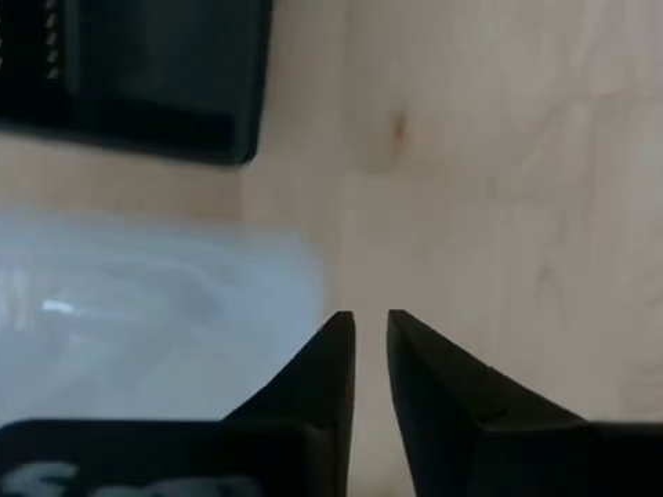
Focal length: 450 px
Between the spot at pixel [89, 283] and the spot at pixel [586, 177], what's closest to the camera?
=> the spot at pixel [586, 177]
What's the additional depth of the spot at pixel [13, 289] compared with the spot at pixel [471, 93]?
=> 2.1 in
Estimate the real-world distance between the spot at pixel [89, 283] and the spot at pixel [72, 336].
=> 1.3 in
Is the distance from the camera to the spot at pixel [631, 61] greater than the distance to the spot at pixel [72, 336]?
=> no
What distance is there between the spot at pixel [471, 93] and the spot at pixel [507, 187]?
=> 1.7 in
